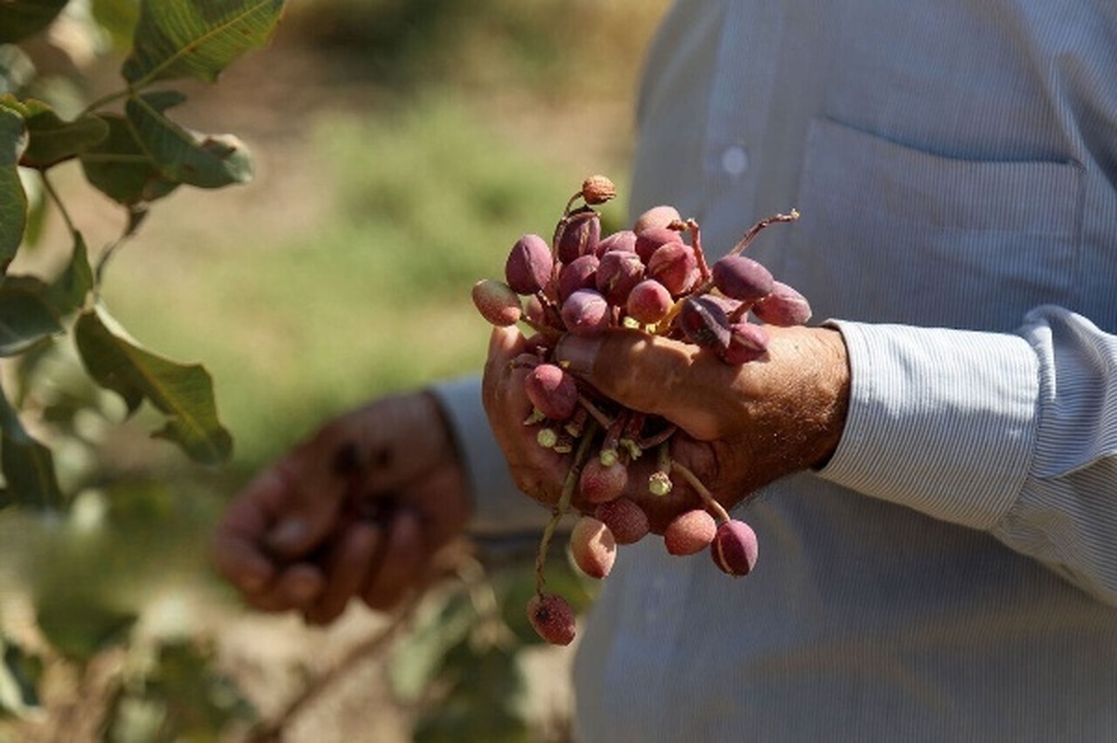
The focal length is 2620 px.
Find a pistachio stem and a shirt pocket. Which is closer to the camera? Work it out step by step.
Pistachio stem: pixel (562, 507), depth ≈ 87.1 cm
Shirt pocket: pixel (931, 233), depth ≈ 104.5 cm
Comparison: 87.1 < 104.5
Closer to the camera: pistachio stem
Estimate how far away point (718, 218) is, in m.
1.116
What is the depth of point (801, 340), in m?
0.915
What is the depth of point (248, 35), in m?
1.005
